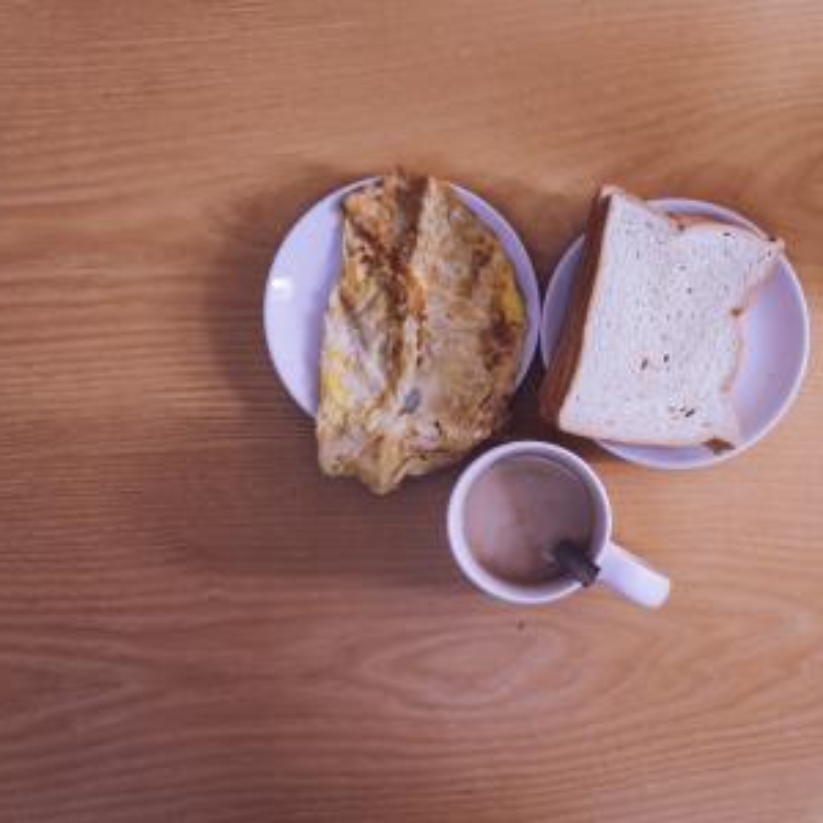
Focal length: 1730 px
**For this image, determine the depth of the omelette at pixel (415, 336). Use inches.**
I'd estimate 38.0 inches.

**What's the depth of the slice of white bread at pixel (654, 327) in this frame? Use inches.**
About 39.0 inches.

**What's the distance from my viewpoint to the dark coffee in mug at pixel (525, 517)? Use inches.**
Estimated at 38.5 inches.

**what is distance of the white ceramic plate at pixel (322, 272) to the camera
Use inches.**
Depth: 38.8 inches.

